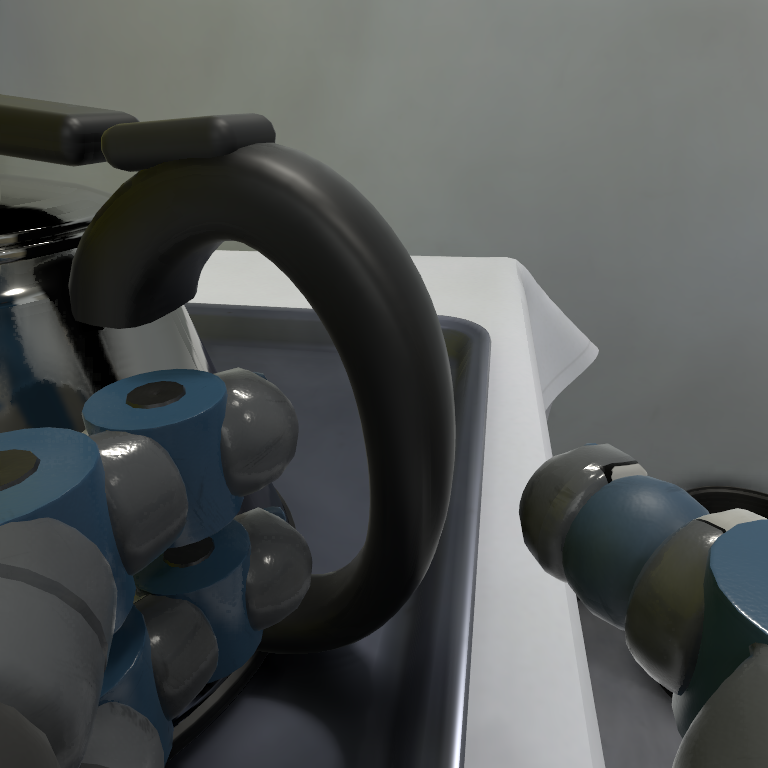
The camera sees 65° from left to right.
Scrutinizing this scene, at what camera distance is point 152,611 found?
9.3 centimetres

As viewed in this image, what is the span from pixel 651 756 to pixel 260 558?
104.5 centimetres

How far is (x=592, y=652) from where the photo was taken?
1.073 meters

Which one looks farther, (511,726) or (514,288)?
(514,288)

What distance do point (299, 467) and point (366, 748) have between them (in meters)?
0.121

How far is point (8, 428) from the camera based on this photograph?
110 millimetres

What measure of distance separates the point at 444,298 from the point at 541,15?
1.849ft

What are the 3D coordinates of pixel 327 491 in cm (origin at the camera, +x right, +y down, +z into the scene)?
(-2.1, 4.1, 22.8)

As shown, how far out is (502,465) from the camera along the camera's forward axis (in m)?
0.242

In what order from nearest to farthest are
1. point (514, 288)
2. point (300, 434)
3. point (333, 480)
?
point (333, 480), point (300, 434), point (514, 288)

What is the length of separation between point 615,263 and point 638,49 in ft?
0.932

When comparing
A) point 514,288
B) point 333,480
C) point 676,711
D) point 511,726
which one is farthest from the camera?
point 514,288

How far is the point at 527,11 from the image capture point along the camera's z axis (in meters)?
0.791

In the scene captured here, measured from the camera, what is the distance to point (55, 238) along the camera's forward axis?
11.8 cm

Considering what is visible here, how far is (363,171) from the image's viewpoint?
91.0cm

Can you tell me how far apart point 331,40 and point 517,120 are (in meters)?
0.284

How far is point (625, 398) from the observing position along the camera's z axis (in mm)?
998

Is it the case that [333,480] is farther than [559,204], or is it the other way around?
[559,204]

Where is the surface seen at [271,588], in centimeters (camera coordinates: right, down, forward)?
(-2.0, 3.6, 10.7)

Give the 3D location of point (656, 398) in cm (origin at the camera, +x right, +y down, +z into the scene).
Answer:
(44.9, 2.4, 99.0)

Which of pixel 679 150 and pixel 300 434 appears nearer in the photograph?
pixel 300 434

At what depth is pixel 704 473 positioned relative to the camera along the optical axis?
3.391 feet

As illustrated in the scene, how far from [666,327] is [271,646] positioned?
92.9 centimetres
